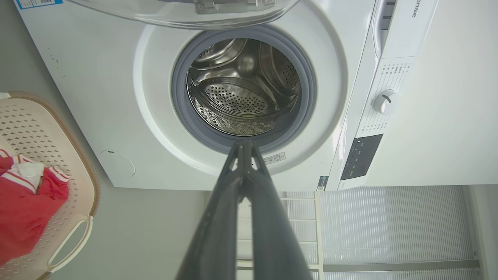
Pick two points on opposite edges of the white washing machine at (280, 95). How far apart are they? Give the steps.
Real size ≈ 82.8 cm
Edges: (62, 95), (401, 95)
Size in pixels = 401 - 62 = 339 px
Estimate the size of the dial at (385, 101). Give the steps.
Real size ≈ 5.7 cm
Edges: (380, 113), (392, 90)
Size in pixels = sqrt((392 - 380)^2 + (113 - 90)^2) = 26 px
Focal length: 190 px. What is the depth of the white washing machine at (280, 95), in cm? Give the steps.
Distance = focal length * real size / size in pixels = 190 * 82.8 / 339 = 46.4 cm
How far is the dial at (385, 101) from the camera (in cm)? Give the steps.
Distance = focal length * real size / size in pixels = 190 * 5.7 / 26 = 41.7 cm
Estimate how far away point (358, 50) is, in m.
0.381
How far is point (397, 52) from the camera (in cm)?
38.3
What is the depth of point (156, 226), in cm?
97.0
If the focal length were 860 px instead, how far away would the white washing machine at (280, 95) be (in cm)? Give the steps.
Distance = focal length * real size / size in pixels = 860 * 82.8 / 339 = 210.1 cm
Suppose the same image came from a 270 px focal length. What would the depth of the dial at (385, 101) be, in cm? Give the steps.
Distance = focal length * real size / size in pixels = 270 * 5.7 / 26 = 59.2 cm
